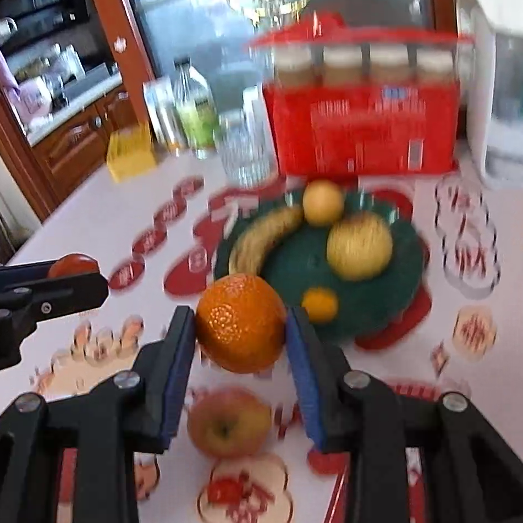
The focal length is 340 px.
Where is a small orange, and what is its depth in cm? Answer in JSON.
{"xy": [240, 312], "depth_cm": 11.4}
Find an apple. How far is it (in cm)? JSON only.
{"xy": [227, 423], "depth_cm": 21.4}
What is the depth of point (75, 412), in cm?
6.7
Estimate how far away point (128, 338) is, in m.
0.356
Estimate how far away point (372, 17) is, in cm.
46.6
